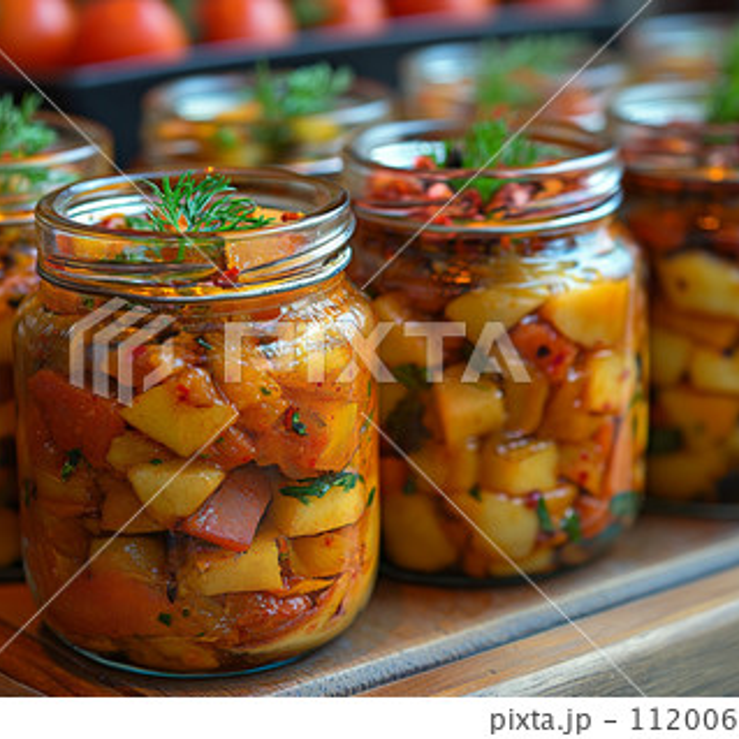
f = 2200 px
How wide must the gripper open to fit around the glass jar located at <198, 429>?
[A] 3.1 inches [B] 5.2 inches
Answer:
[A] 3.1 inches
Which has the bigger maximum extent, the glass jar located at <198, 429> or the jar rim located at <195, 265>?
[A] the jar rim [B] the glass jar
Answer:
[B] the glass jar
